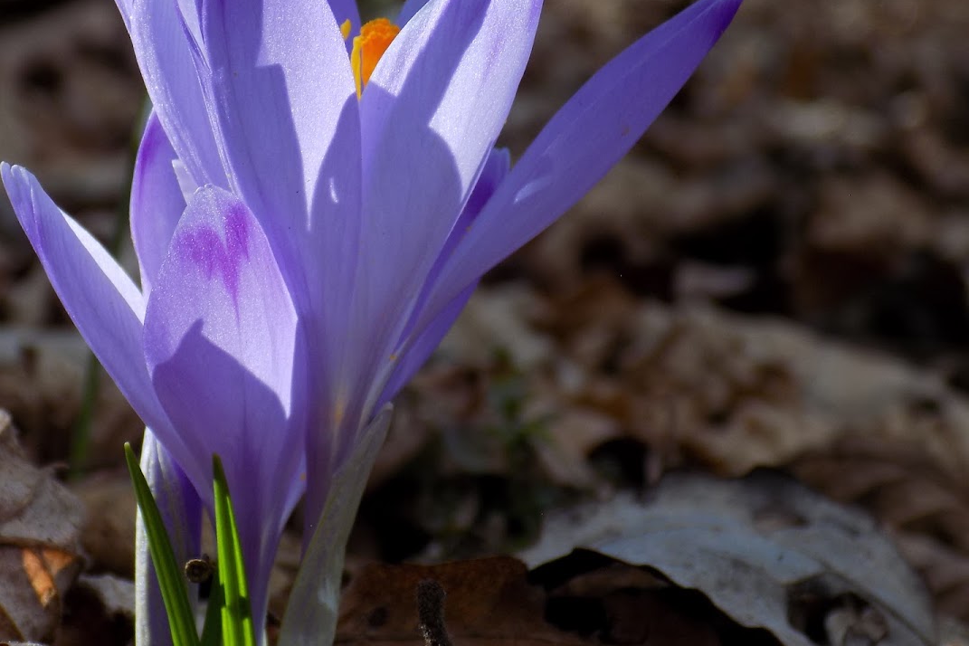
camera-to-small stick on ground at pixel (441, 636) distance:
15.8 cm
